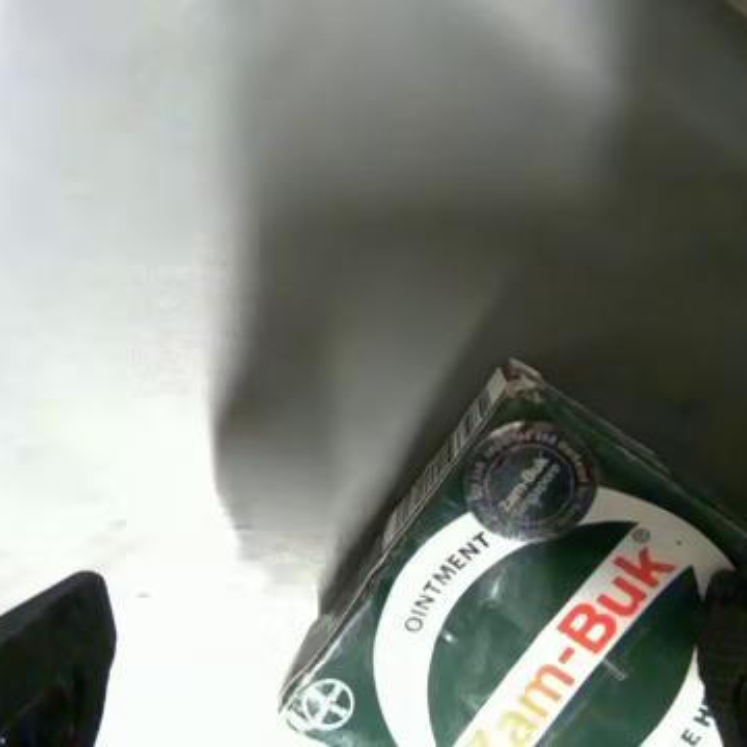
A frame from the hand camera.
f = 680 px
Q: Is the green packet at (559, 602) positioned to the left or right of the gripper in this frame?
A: Right
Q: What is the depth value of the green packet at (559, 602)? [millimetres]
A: 91 millimeters
